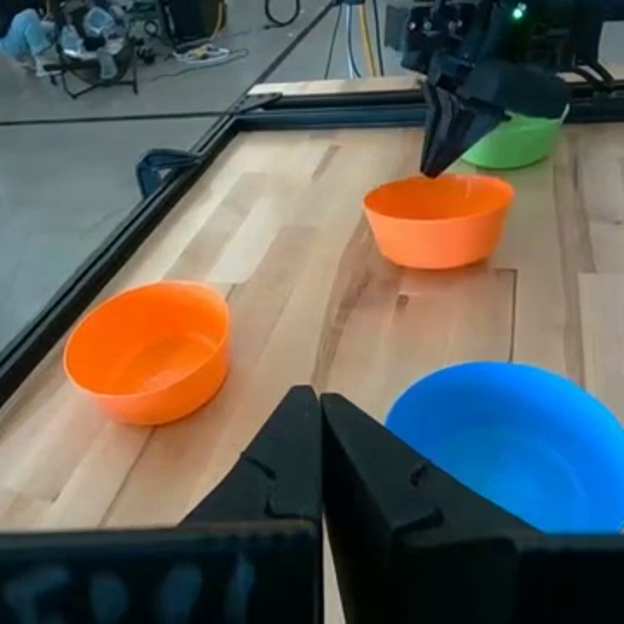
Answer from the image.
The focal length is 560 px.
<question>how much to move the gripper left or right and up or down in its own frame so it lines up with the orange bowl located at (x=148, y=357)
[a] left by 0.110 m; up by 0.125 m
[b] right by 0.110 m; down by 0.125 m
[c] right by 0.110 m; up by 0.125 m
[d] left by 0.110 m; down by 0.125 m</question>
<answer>[d]</answer>
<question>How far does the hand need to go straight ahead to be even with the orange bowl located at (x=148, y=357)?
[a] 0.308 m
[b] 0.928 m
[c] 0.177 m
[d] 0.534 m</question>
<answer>[a]</answer>
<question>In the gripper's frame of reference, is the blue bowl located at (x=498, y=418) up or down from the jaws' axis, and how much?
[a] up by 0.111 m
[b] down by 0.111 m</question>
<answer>[b]</answer>
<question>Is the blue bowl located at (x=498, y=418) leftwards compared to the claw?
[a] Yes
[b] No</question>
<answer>[b]</answer>
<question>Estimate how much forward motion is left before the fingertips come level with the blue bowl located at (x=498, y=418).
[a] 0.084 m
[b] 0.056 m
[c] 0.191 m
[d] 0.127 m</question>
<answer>[c]</answer>
